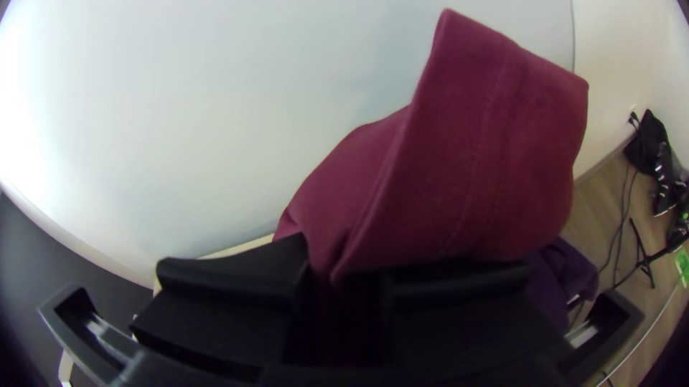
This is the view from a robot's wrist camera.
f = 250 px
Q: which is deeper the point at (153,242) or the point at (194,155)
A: point at (153,242)
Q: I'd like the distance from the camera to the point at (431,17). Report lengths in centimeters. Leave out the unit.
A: 25.8
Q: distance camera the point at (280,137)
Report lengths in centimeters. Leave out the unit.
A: 37.6
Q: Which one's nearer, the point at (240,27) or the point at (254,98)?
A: point at (240,27)
